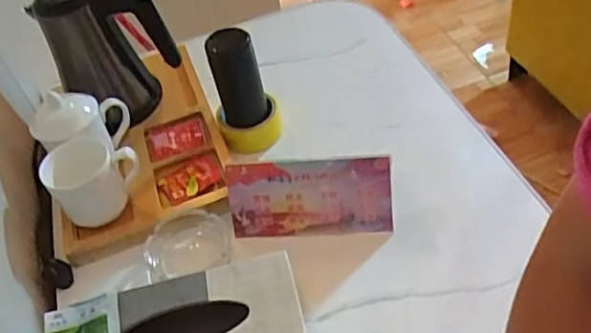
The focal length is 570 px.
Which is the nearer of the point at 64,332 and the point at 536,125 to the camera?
the point at 64,332

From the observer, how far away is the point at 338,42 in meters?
0.982

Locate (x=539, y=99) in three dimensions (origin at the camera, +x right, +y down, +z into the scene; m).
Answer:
(0.873, -0.241, 2.044)

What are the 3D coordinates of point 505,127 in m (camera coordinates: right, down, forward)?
(0.719, -0.133, 1.961)

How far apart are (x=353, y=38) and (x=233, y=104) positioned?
28.7 cm

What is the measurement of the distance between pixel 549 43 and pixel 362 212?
140.2 cm

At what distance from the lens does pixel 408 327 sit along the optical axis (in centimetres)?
61.8

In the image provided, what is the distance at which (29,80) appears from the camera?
3.207 feet

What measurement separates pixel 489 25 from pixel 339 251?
1905mm

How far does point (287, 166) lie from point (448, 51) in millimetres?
1712

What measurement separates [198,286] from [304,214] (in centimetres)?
16.9

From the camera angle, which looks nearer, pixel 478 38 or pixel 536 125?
pixel 536 125

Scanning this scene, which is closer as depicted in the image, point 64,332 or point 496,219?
point 64,332

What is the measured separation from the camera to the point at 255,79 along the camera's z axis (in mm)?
799

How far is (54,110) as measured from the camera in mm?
747

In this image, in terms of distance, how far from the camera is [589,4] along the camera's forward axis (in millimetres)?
1743

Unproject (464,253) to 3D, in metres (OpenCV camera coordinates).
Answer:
(0.200, 0.103, 0.679)

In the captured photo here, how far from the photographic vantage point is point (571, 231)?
14.99 inches

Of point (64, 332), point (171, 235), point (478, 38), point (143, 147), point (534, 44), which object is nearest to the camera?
point (64, 332)

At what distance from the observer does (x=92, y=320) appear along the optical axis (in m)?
0.602

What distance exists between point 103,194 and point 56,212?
0.198 ft

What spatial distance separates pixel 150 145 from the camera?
2.770 feet

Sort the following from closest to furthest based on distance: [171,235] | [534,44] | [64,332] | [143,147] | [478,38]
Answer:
[64,332] → [171,235] → [143,147] → [534,44] → [478,38]
